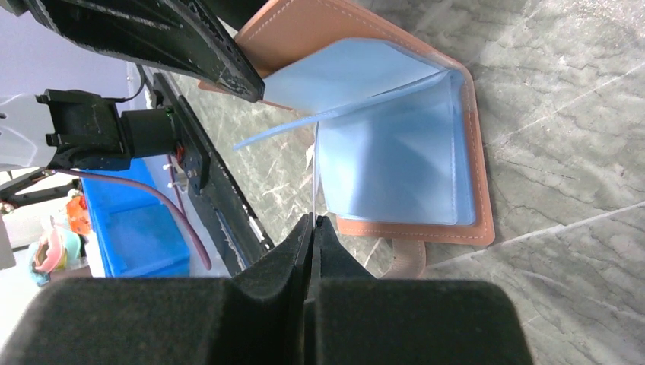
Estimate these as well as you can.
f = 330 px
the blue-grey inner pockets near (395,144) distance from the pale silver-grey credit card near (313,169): 0.077 m
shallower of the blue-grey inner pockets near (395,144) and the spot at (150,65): the spot at (150,65)
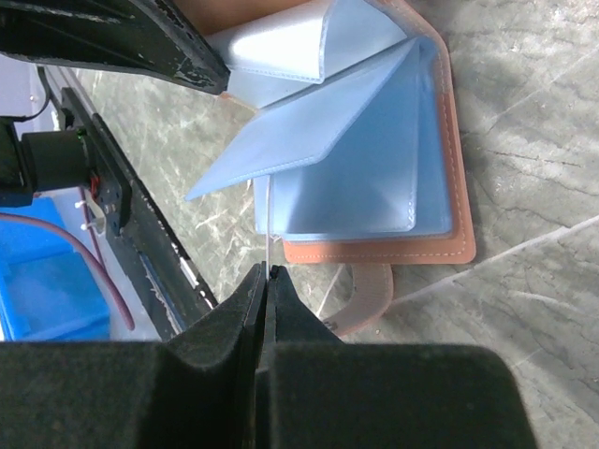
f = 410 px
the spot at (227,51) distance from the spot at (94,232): 0.446 m
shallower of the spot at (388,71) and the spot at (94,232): the spot at (388,71)
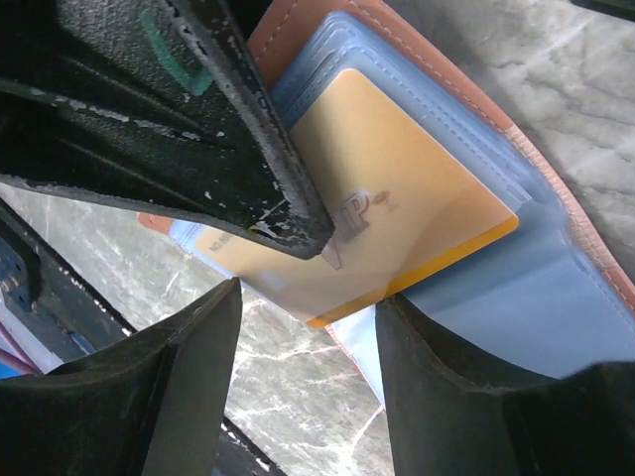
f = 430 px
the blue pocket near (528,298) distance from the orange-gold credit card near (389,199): 0.044 m
